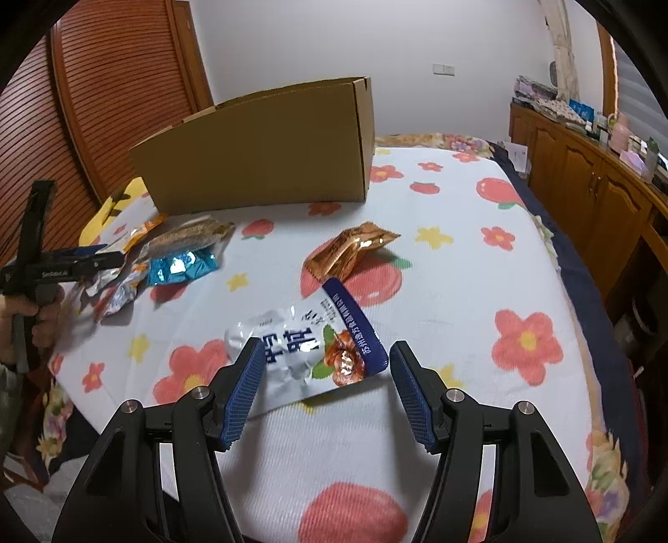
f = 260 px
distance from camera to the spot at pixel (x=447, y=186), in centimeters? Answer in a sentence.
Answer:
The spot at pixel (x=447, y=186) has a depth from the camera of 26.3 centimeters.
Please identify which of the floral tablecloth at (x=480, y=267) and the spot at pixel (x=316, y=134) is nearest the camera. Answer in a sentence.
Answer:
Looking at the floral tablecloth at (x=480, y=267) and the spot at pixel (x=316, y=134), the camera sits closer to the floral tablecloth at (x=480, y=267).
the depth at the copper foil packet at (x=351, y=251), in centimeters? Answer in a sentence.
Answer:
From the lens, the copper foil packet at (x=351, y=251) is about 18.2 centimeters away.
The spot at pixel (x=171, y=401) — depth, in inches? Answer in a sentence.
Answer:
Seen from the camera, the spot at pixel (x=171, y=401) lies at a depth of 5.1 inches.
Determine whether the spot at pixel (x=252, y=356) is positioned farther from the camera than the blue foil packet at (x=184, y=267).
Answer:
no
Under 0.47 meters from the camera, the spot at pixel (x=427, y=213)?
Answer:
yes
